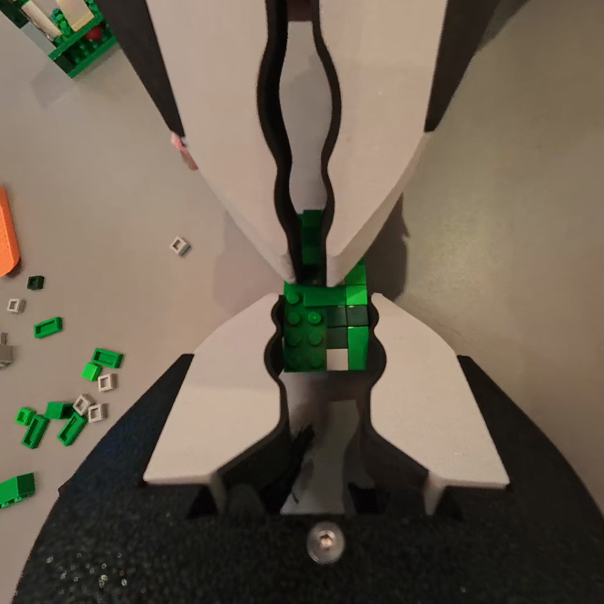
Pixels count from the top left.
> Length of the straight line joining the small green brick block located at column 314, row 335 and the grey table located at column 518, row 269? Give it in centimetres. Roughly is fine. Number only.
9
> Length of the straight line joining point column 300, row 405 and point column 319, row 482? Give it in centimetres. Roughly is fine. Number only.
3
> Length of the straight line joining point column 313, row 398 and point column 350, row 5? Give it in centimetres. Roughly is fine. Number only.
13
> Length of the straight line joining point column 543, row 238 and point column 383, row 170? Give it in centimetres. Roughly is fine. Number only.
10
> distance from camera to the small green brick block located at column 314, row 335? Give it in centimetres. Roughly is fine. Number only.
12
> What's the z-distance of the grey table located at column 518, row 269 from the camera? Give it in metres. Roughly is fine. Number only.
0.13
